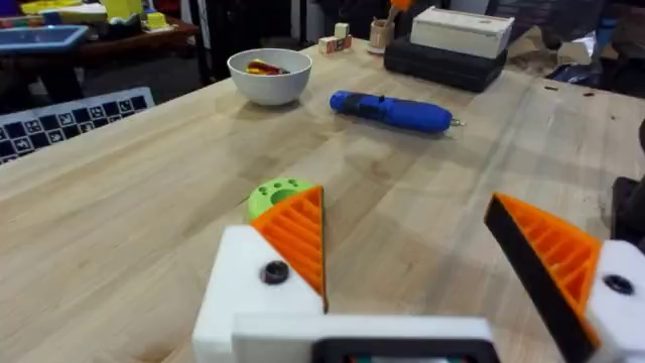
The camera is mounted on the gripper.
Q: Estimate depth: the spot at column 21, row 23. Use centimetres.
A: Depth: 131.5 cm.
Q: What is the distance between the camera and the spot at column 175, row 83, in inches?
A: The camera is 121.8 in from the spot at column 175, row 83.
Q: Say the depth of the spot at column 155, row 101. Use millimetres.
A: The depth is 2798 mm.
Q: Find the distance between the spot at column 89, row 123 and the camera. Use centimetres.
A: Close to 132.8 cm.
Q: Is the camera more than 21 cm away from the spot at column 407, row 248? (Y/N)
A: Y
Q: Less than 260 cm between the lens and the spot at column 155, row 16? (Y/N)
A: Y
